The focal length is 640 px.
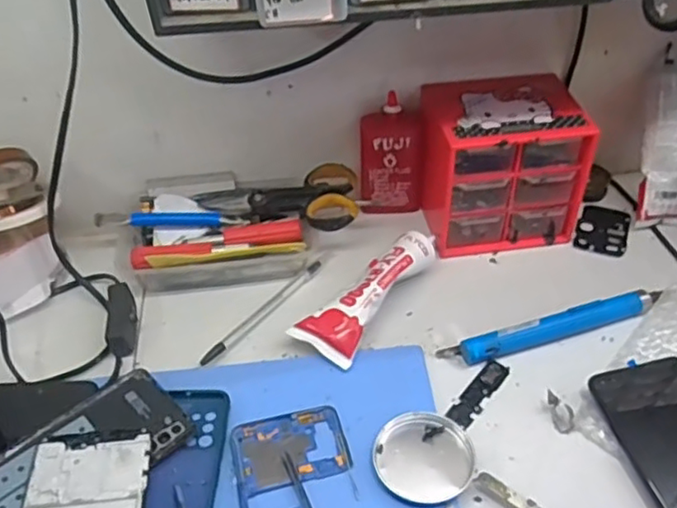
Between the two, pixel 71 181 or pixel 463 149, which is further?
pixel 71 181

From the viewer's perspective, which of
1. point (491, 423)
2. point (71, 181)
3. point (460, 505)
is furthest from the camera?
point (71, 181)

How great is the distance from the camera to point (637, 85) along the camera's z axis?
0.580 metres

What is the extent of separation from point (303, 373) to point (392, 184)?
0.688 feet

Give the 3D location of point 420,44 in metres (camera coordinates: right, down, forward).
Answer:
(0.073, -0.185, 0.560)

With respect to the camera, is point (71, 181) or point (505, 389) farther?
point (71, 181)

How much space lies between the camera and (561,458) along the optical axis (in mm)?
424

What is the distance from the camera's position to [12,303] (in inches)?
20.85

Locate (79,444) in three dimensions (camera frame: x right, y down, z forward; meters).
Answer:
(-0.165, 0.122, 0.417)

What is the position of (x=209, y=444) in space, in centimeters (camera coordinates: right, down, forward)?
(-8.6, 12.7, 43.1)

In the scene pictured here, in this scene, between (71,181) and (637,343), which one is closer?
(637,343)

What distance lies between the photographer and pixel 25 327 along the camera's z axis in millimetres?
520

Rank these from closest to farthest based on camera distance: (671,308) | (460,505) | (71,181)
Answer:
(460,505) → (671,308) → (71,181)

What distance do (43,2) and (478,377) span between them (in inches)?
17.20

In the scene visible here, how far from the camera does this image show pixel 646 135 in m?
0.578

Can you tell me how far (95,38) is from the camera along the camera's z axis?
514mm

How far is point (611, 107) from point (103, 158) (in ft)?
1.567

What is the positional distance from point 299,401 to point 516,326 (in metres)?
0.174

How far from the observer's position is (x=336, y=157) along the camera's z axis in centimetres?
59.3

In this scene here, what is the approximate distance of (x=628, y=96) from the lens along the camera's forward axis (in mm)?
592

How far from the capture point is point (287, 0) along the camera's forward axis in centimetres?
35.9

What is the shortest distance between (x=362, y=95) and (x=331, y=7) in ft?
0.647

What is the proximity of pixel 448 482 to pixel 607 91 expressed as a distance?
0.414 metres
